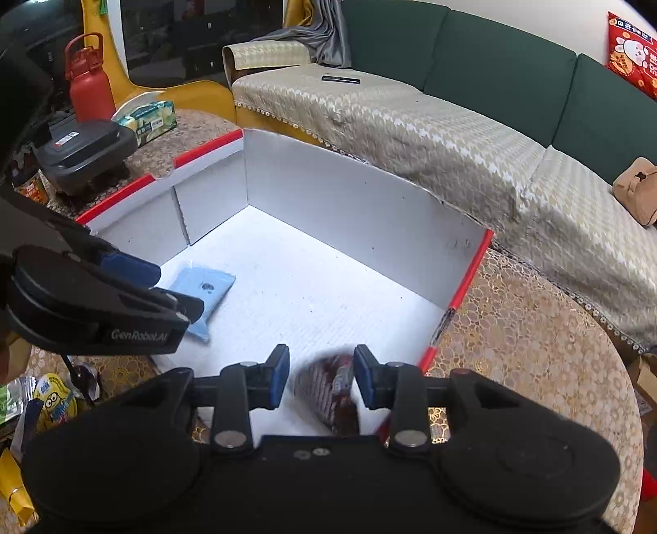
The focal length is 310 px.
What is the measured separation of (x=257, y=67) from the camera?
1.200m

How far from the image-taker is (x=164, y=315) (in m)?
0.118

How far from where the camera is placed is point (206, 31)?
128.1 centimetres

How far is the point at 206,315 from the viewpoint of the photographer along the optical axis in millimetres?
253

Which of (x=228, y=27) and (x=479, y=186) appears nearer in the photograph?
(x=479, y=186)

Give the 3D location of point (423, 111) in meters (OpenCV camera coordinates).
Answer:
(0.342, -0.568, 0.886)

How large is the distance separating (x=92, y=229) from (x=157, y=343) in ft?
0.572

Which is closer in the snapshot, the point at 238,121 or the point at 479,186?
the point at 479,186

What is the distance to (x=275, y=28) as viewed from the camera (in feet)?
4.588

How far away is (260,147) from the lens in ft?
1.002

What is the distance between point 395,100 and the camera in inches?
37.57

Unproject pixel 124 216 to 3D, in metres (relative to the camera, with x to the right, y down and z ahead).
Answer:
(-0.181, -0.058, 0.233)

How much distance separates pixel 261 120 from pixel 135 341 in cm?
128.2

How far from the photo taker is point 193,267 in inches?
11.81

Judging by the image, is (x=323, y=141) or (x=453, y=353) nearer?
(x=453, y=353)

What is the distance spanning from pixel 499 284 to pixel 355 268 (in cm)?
17.2

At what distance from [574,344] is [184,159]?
46.7cm
